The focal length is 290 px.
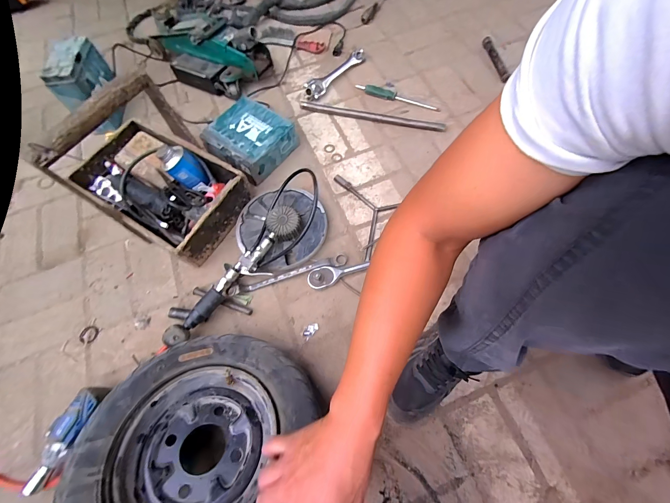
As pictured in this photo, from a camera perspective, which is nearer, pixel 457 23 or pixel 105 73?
pixel 105 73

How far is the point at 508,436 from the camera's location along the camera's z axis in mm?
495

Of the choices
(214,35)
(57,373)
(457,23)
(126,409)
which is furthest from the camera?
(457,23)

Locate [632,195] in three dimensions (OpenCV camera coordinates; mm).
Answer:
(138, -26, 137)

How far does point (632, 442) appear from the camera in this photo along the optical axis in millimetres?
480

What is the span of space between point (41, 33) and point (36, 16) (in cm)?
12.0

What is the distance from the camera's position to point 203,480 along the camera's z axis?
395 mm

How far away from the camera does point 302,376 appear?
476mm

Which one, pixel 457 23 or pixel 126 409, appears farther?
pixel 457 23

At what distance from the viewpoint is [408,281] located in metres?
0.284

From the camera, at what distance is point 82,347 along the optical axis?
0.590 meters

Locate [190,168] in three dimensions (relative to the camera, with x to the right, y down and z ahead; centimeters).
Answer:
(-31.3, -18.1, 63.7)

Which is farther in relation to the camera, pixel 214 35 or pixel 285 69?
pixel 285 69

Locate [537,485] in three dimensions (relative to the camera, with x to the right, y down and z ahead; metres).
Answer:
(0.319, 0.369, 0.464)

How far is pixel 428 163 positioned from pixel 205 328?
25.16 inches

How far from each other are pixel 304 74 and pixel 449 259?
859mm

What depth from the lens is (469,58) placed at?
882mm

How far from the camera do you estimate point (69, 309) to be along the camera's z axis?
24.55 inches

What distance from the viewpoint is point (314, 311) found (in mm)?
603

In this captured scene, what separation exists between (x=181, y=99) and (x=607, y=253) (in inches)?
41.82

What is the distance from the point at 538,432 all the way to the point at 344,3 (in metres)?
1.351

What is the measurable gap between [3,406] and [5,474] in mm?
121

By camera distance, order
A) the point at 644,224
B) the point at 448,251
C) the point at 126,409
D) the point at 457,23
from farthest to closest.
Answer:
1. the point at 457,23
2. the point at 126,409
3. the point at 448,251
4. the point at 644,224
